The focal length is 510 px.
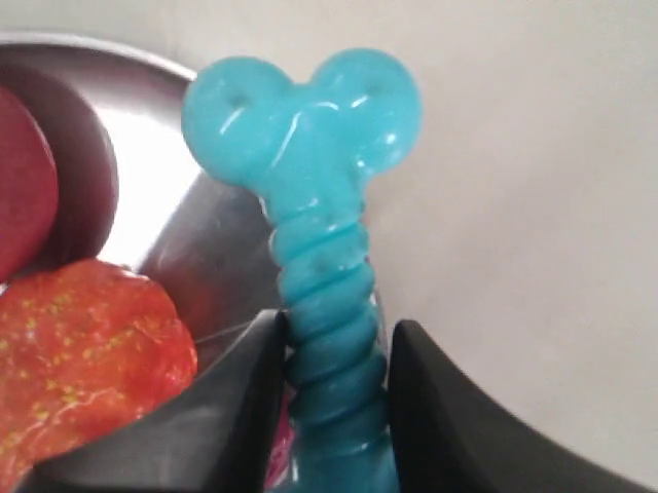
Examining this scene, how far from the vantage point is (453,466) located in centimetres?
6.7

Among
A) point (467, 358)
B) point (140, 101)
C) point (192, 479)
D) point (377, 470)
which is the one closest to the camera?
point (192, 479)

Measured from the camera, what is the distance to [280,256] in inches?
4.72

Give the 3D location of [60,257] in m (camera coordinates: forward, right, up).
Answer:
(0.192, -0.101, -0.012)

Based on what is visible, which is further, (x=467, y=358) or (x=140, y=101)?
(x=467, y=358)

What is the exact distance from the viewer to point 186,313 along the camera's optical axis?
199 millimetres

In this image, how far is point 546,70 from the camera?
0.733 feet

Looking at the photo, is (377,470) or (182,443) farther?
(377,470)

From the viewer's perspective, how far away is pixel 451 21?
216 mm

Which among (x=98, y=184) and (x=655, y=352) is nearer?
(x=98, y=184)

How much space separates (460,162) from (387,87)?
0.11 metres

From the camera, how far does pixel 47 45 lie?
0.18m

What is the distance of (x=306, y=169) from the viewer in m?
0.12

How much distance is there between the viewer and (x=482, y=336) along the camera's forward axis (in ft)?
0.76

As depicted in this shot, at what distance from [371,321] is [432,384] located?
3.1cm

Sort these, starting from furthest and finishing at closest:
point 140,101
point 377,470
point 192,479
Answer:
point 140,101 → point 377,470 → point 192,479

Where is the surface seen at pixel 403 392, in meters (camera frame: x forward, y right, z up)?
(0.102, 0.015, -0.034)

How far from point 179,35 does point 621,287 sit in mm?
224

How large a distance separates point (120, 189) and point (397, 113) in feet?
0.40

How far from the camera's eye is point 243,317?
0.663ft

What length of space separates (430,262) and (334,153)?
0.391 feet

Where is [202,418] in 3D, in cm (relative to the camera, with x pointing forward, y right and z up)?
(7.1, -1.8, -2.7)

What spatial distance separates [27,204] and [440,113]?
0.16 metres
